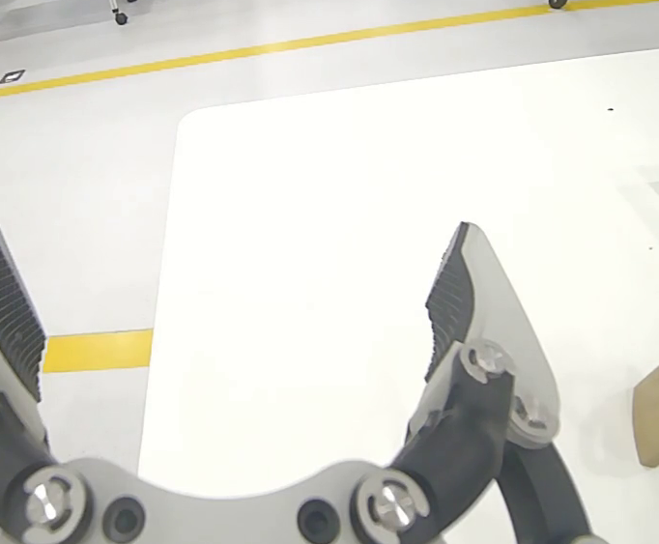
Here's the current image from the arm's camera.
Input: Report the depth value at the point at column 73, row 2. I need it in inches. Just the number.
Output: 101.6
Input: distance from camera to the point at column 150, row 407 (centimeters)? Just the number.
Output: 29.2
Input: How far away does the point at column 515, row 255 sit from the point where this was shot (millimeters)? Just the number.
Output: 362
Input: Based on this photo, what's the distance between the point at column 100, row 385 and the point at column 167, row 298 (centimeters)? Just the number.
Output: 87.0
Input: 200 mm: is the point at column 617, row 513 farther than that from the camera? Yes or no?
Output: yes
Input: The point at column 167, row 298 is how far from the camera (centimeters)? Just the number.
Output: 33.7
